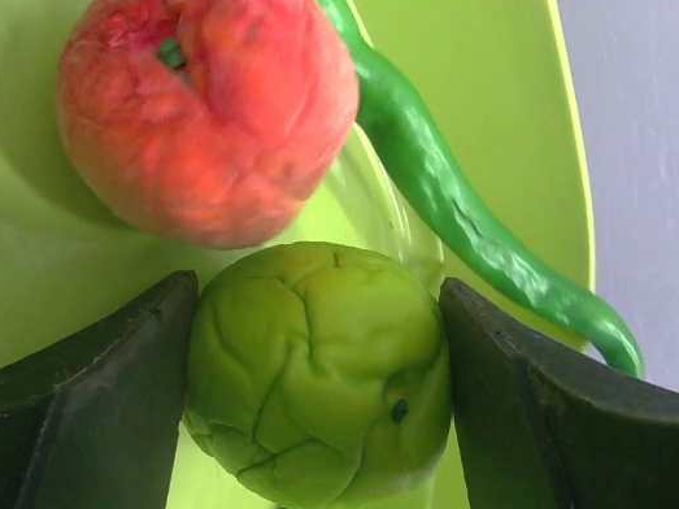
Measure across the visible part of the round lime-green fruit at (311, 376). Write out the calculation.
Physical size ≈ 5.9 cm
Opposite edges: (189, 366), (449, 388)
Apparent size = √((449 − 189)² + (388 − 366)²) = 261 px
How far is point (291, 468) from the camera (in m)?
0.12
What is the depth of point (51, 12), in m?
0.13
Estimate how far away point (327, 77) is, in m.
0.11
